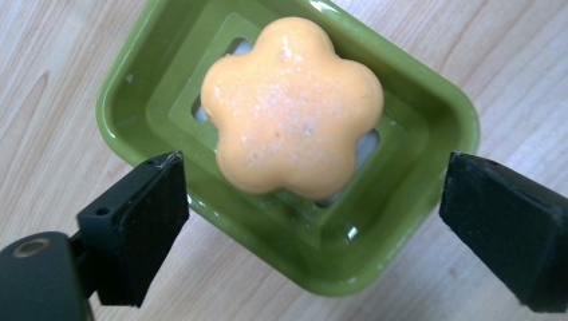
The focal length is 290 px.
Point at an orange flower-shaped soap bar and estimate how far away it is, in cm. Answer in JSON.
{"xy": [292, 98], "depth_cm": 9.3}
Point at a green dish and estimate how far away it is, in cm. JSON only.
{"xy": [332, 245], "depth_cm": 12.7}
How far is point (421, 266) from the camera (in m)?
0.141
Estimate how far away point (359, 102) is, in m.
0.091
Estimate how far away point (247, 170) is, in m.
0.098
